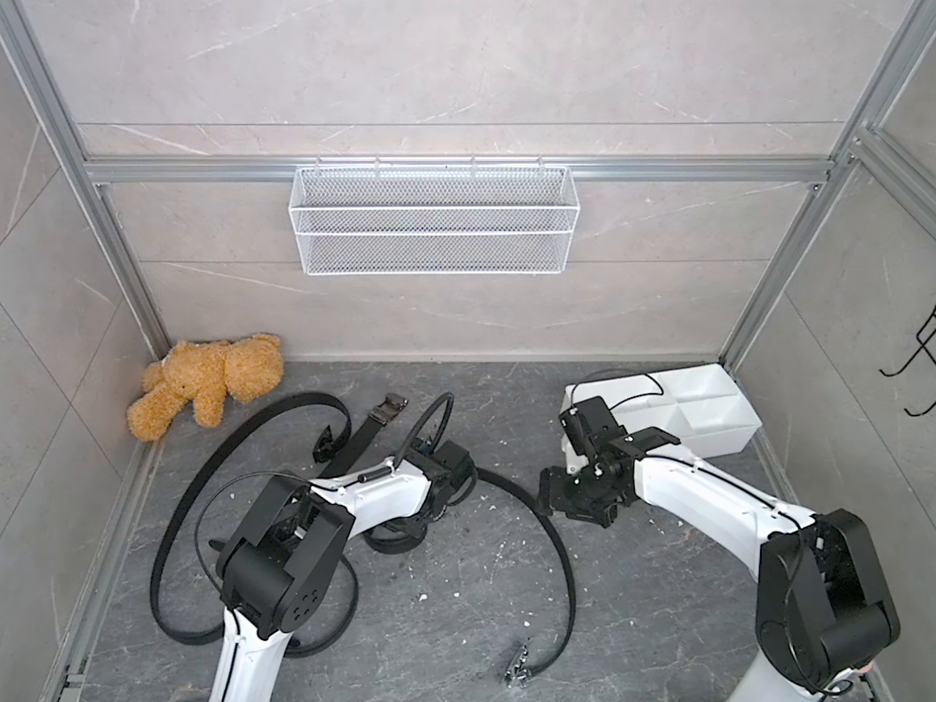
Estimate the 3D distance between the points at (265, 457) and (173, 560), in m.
0.23
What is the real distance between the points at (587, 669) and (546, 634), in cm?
7.2
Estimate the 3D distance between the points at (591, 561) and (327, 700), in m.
0.45
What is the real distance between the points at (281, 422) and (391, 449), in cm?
22.7
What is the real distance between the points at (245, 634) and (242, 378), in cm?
60.2
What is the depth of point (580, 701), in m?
0.81
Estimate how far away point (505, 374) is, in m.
1.21
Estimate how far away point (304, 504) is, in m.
0.58
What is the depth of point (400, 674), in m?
0.84
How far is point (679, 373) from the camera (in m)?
1.12
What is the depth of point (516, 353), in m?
1.27
